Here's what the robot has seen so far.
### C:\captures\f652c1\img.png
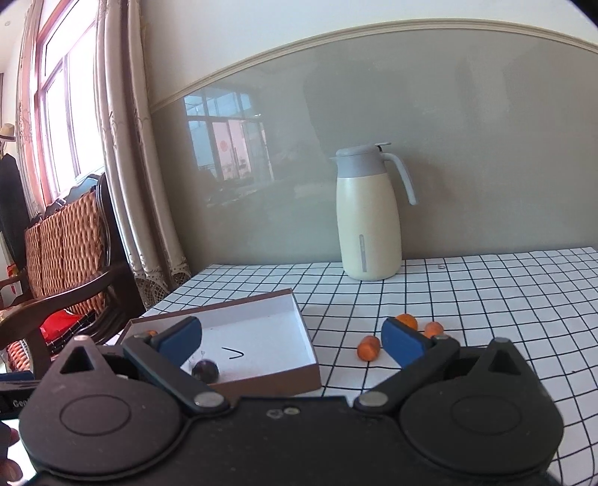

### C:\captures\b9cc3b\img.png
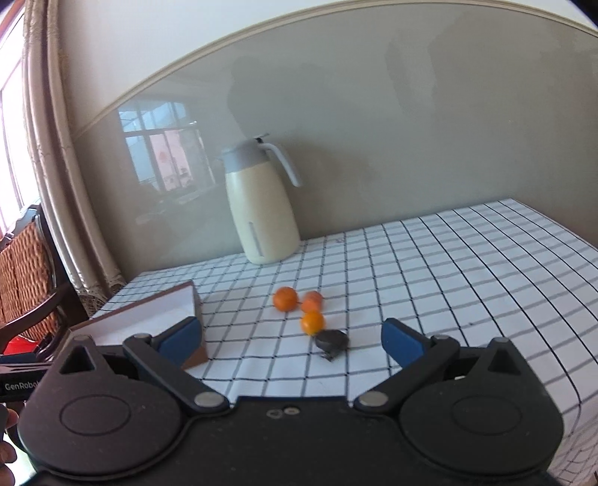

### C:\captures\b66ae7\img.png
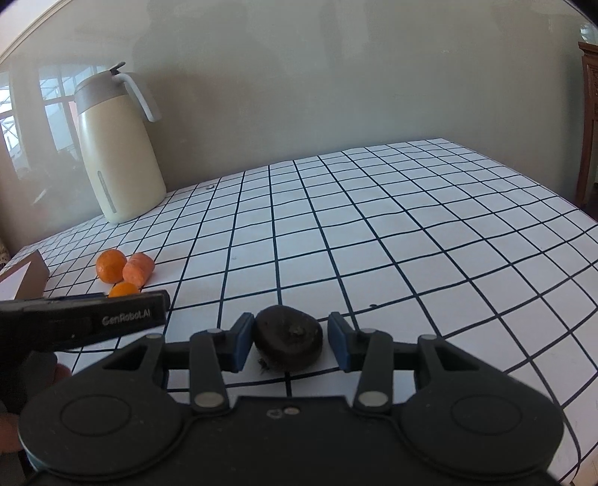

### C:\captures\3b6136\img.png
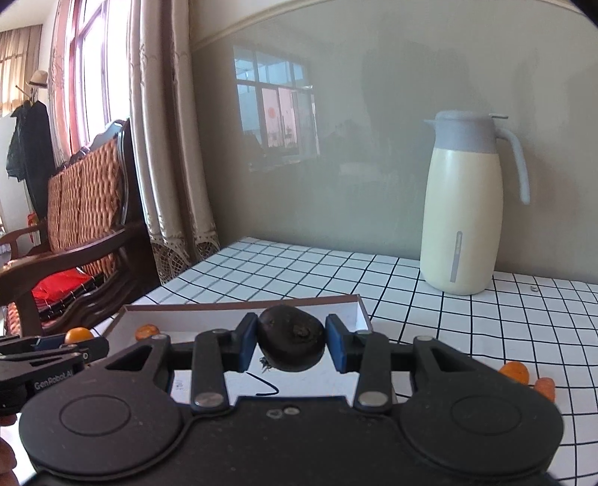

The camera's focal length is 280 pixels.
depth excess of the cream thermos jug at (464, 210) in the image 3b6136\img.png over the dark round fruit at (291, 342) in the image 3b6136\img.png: 20.1 cm.
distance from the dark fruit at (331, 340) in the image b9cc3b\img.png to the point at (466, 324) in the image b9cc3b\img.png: 16.5 cm.
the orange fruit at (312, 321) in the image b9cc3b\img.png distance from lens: 34.6 cm.
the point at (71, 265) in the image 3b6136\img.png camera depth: 53.2 cm.
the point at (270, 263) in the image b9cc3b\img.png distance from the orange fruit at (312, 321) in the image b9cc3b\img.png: 28.0 cm.
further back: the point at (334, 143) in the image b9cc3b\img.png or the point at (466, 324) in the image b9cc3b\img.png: The point at (334, 143) in the image b9cc3b\img.png.
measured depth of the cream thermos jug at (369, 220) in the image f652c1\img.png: 51.1 cm.
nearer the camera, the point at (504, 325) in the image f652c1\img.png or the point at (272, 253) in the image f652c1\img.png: The point at (504, 325) in the image f652c1\img.png.
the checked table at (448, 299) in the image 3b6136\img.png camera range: 36.3 cm.
